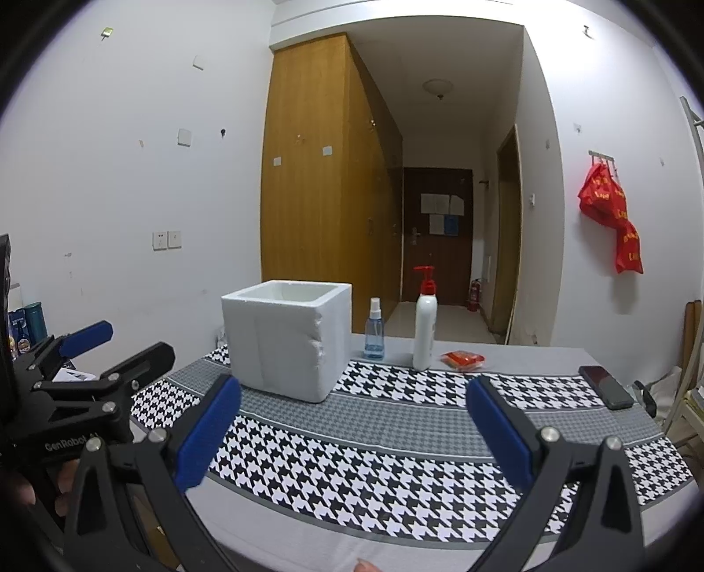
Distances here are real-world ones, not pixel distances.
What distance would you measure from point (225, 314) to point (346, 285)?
224 mm

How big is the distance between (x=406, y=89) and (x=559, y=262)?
88.97 inches

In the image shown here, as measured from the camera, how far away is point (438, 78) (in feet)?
5.893

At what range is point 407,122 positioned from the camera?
3011 millimetres

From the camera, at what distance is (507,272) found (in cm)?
255.6

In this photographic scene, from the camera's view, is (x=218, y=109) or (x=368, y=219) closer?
(x=218, y=109)

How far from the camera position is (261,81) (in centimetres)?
137.3

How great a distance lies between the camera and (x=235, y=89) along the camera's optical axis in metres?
1.179

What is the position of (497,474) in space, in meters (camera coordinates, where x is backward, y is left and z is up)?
(-0.233, -0.170, -0.205)

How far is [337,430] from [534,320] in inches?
65.65

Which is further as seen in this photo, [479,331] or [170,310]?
[479,331]

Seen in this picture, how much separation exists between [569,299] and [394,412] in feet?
4.396

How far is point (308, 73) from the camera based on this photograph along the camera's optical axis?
1.361m

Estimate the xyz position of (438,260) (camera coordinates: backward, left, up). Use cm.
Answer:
(-382.9, -126.2, 57.5)

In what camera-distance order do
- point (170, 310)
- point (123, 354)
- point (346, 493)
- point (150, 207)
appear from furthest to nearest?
1. point (170, 310)
2. point (150, 207)
3. point (123, 354)
4. point (346, 493)

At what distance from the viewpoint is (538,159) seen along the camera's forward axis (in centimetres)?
129.7

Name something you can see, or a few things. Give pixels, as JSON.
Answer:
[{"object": "black phone", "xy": [606, 386]}]

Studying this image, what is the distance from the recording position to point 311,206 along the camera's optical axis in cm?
157.7
